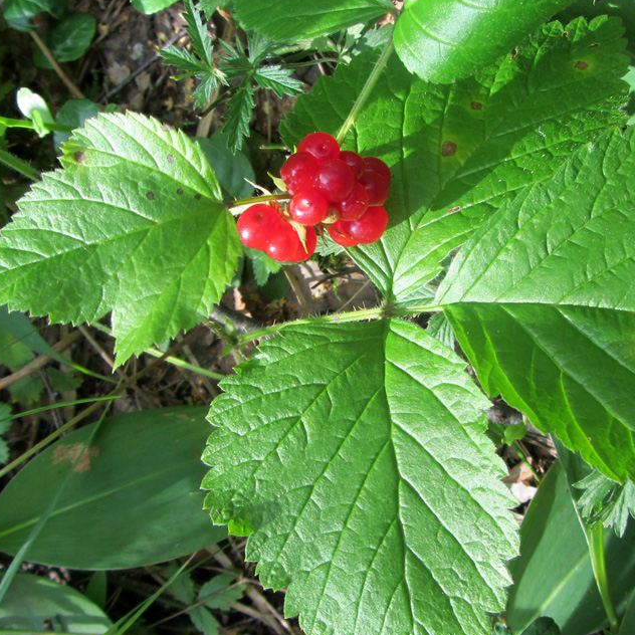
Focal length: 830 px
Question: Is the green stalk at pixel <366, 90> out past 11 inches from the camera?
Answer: no

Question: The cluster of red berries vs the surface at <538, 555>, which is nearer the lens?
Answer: the cluster of red berries

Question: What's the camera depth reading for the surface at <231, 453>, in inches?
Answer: around 4.9 inches

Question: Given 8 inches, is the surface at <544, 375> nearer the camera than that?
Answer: yes

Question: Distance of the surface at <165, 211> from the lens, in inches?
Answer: around 5.3 inches

